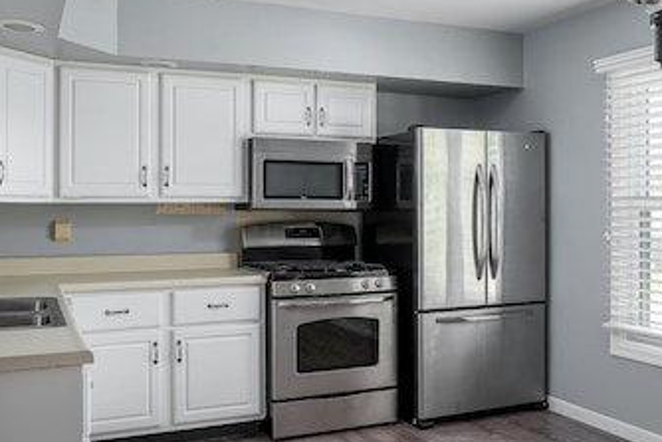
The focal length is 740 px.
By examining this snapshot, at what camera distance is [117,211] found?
445 cm

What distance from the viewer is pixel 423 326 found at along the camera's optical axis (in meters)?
4.29

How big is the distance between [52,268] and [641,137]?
10.9 feet

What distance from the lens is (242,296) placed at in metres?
4.16

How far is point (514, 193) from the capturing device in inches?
176

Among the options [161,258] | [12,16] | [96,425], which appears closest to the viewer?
[12,16]

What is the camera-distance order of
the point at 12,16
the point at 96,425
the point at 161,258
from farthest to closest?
the point at 161,258 > the point at 96,425 > the point at 12,16

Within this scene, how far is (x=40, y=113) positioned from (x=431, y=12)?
222 cm

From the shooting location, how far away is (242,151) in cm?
437

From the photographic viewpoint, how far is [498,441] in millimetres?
3977

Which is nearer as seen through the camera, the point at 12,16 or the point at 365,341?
the point at 12,16

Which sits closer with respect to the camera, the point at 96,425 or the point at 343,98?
the point at 96,425

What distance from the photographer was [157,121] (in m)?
4.21

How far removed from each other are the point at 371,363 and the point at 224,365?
0.84 metres

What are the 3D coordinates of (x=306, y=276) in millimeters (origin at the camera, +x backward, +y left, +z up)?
(-4179, 134, -310)

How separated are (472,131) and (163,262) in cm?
201

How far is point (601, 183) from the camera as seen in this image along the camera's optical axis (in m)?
4.14

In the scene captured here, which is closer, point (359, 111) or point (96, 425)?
point (96, 425)

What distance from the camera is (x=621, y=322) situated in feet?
13.1

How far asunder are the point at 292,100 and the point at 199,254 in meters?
1.10

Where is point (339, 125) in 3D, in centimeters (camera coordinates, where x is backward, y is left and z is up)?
(-459, -6, 59)

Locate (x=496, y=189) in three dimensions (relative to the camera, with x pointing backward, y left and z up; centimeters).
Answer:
(-441, -100, 19)

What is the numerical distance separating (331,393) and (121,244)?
1508 mm
